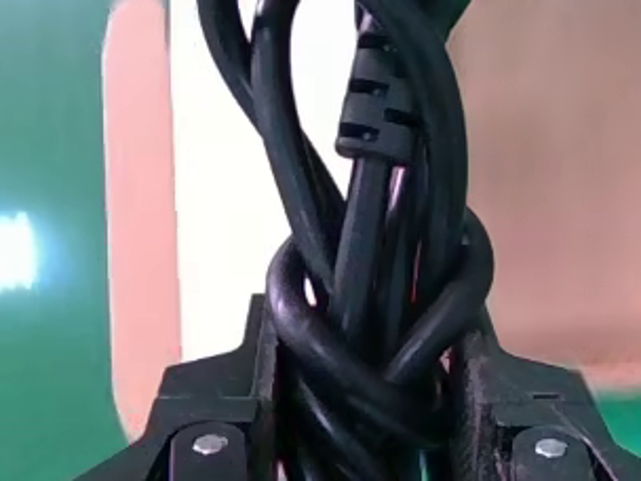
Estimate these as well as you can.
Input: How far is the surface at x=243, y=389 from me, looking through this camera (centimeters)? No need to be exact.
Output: 13 cm
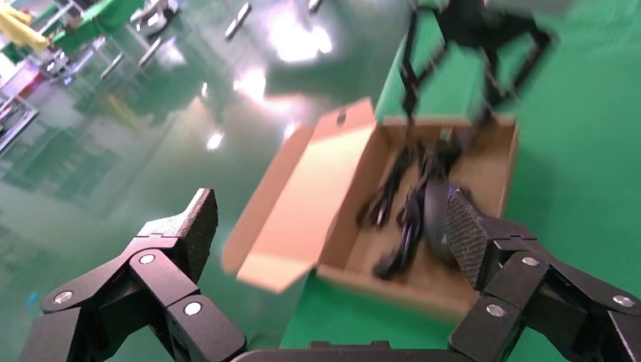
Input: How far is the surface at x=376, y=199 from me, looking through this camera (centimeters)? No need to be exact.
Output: 39 cm
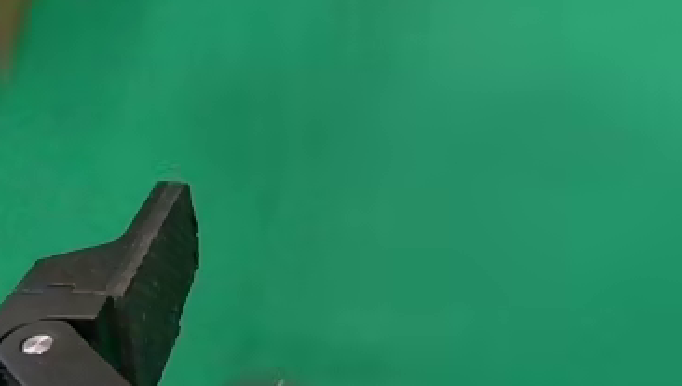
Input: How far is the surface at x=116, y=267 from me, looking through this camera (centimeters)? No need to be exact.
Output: 13 cm
